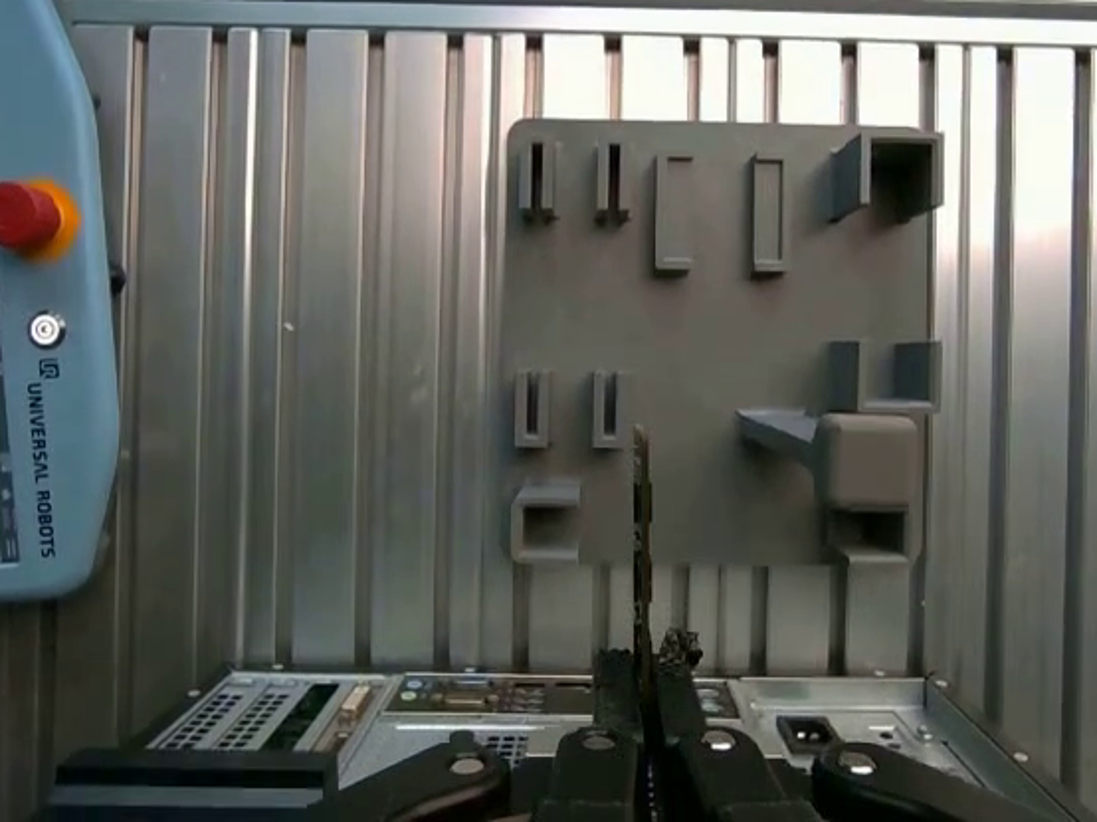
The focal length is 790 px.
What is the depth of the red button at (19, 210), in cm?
33.7
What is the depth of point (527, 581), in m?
0.39
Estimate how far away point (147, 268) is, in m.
0.39
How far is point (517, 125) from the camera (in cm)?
38.7
